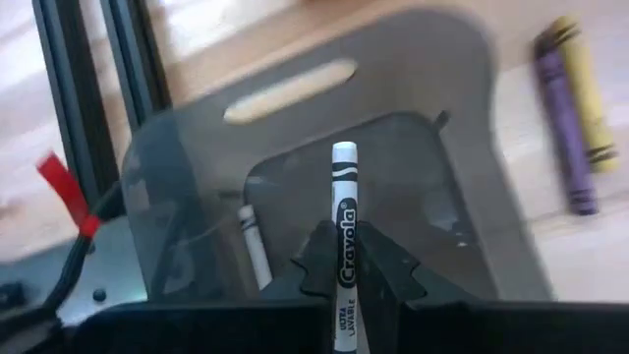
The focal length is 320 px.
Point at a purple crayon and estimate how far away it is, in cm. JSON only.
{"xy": [551, 72], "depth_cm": 15.7}
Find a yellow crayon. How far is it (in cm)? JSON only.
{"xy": [601, 151], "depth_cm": 15.3}
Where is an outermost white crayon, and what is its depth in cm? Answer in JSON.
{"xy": [246, 212], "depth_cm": 19.1}
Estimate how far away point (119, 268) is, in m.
0.190
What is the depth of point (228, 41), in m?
0.208
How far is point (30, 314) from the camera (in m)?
0.120
